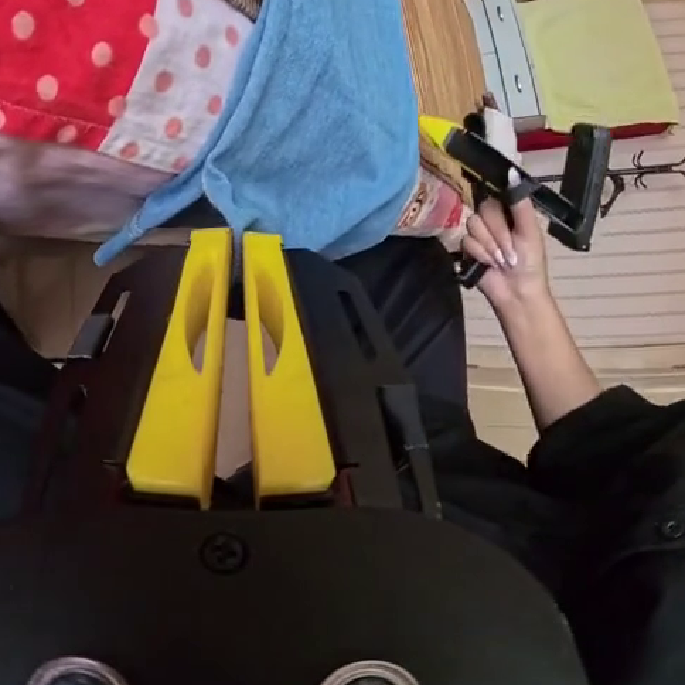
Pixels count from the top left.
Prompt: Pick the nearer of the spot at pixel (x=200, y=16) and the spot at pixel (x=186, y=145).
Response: The spot at pixel (x=200, y=16).

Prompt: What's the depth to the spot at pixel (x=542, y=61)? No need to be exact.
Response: 2132 millimetres.

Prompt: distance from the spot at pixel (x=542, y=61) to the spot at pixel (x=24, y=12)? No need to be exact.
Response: 3076 millimetres.

